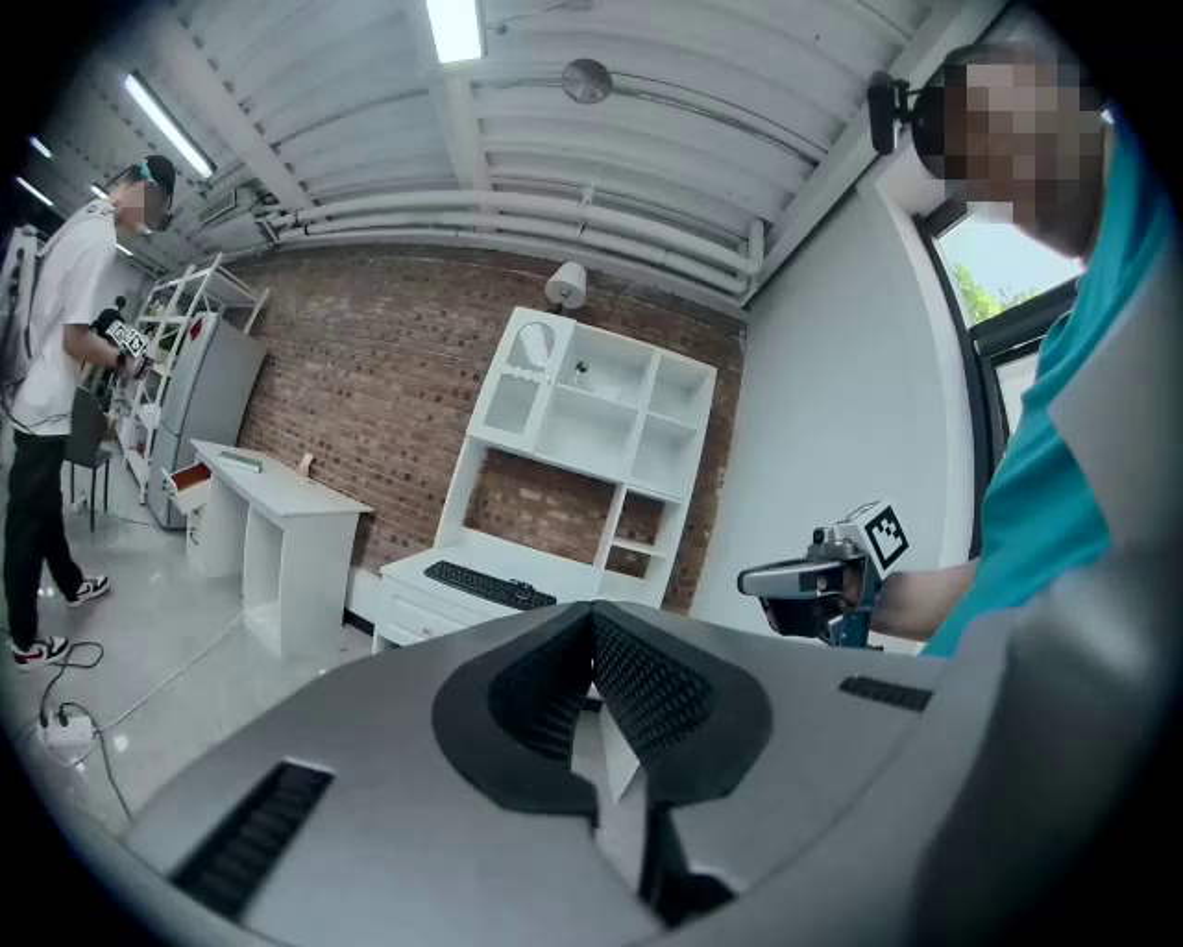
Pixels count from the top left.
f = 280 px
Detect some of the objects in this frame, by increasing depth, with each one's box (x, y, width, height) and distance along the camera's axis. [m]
white desk: [373, 529, 239, 124], 0.712 m
black keyboard: [423, 560, 133, 50], 0.866 m

